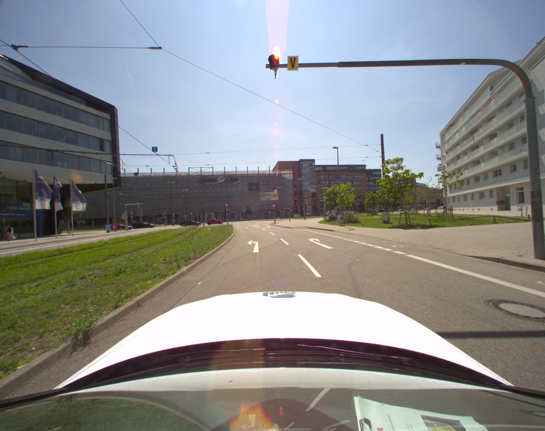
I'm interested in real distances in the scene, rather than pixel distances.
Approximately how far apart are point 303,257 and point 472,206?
5229 centimetres

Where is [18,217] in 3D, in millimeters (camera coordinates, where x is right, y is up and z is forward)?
(-34749, -384, 27440)

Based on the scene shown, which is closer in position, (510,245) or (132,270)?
(132,270)

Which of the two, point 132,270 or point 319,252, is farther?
point 319,252

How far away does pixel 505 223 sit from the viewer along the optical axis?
1461 cm

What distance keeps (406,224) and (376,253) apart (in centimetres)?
1184

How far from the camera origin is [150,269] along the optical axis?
5978 millimetres

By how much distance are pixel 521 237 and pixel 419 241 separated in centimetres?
341

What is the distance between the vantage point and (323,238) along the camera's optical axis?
13.3m

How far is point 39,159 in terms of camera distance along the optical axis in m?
27.7

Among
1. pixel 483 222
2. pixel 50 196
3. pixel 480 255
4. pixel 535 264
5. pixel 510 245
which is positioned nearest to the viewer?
pixel 535 264

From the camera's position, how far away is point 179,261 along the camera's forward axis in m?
6.09

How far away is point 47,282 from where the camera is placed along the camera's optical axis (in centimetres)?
517

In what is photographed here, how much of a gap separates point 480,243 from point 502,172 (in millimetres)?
34655

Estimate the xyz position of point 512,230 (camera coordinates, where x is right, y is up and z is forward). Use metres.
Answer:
(12.02, -0.80, 10.38)

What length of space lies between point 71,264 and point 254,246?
703cm

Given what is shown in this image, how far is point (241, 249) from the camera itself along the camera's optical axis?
9733 mm

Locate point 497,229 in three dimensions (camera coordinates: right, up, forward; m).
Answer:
(11.90, -0.83, 10.98)

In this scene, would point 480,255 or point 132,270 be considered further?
point 480,255

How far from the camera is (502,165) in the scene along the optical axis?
30.3m

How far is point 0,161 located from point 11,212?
6.43 m

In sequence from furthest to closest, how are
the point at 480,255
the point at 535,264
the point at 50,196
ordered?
the point at 50,196, the point at 480,255, the point at 535,264

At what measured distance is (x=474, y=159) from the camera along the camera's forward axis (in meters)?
38.3
